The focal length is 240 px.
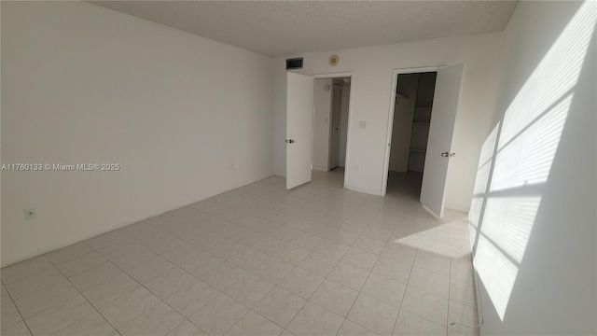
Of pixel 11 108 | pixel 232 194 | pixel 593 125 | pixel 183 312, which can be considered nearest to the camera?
pixel 593 125

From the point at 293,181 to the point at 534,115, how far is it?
3.46m

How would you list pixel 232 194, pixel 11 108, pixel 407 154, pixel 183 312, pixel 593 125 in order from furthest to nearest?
pixel 407 154 > pixel 232 194 > pixel 11 108 > pixel 183 312 > pixel 593 125

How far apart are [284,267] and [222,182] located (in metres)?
2.42

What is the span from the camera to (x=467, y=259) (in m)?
2.35

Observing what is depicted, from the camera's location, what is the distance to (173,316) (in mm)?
1630

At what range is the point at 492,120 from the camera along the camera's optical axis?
2715mm

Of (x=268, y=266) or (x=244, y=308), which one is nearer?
(x=244, y=308)

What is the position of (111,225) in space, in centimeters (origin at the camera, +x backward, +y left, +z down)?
(-279, 222, 68)

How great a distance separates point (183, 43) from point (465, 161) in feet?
14.2

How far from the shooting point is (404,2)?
229 cm

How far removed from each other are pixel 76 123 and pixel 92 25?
103 centimetres

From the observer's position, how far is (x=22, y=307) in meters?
1.70

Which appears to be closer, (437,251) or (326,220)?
(437,251)

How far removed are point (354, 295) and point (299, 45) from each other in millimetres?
3630

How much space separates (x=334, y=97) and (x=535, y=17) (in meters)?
4.26

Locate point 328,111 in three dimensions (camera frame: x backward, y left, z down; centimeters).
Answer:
(-557, -72, -134)

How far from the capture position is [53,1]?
217 cm

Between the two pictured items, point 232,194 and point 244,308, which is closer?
point 244,308

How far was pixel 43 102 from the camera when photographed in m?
2.21

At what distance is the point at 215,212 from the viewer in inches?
133

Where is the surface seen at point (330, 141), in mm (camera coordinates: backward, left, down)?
(-5801, -794, -656)

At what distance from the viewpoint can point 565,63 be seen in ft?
3.23
